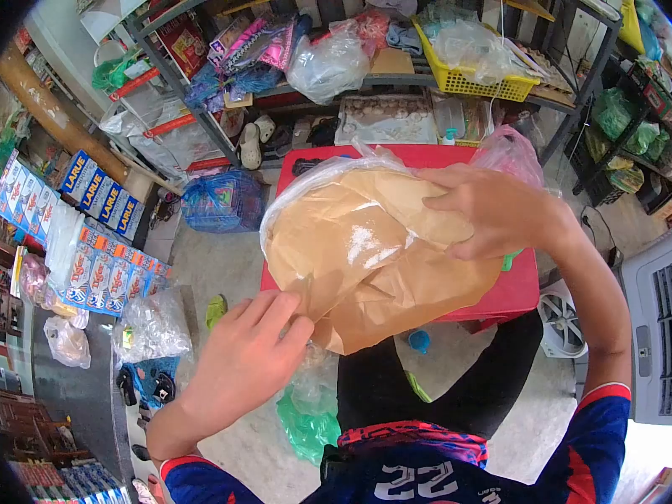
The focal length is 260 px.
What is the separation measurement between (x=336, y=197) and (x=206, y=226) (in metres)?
0.884

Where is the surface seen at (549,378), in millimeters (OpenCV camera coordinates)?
(907, 547, 721)

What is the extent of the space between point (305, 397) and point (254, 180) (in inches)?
35.78

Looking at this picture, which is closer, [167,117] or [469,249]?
[469,249]

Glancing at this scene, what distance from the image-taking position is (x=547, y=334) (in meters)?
0.718

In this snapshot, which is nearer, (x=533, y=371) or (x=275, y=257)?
(x=275, y=257)

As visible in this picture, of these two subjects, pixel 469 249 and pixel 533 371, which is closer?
pixel 469 249

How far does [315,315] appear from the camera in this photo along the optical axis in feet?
0.902

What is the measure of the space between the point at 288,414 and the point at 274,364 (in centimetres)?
75.6

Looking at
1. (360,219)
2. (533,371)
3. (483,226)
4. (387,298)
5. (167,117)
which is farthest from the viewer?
(167,117)

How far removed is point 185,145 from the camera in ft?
3.355

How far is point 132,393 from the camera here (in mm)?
894

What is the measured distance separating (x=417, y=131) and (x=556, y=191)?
714 mm

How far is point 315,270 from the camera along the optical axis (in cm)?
29.4

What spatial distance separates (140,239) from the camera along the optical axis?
3.905 ft

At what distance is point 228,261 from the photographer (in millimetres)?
1104

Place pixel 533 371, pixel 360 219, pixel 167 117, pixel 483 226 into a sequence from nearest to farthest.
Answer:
1. pixel 483 226
2. pixel 360 219
3. pixel 533 371
4. pixel 167 117

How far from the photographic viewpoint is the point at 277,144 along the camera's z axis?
1.135 meters

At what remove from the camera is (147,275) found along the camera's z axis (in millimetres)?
1018

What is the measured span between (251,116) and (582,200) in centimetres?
185.4

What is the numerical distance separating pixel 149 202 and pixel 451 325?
171.3cm

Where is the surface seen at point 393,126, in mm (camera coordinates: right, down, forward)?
(251, -559, 1030)

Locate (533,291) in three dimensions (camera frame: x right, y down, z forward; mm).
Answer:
(434, 87, 444)
